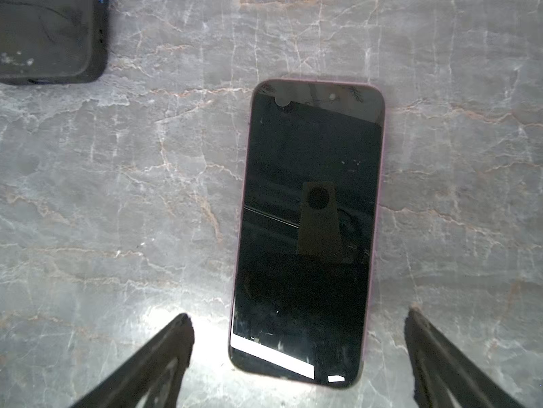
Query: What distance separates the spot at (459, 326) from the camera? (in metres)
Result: 0.112m
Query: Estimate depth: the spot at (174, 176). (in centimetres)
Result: 14.1cm
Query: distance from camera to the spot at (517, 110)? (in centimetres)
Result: 10.7cm
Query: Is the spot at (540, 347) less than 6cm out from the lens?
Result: no
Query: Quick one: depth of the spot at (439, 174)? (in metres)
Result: 0.114m
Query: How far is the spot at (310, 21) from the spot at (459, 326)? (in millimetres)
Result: 176mm
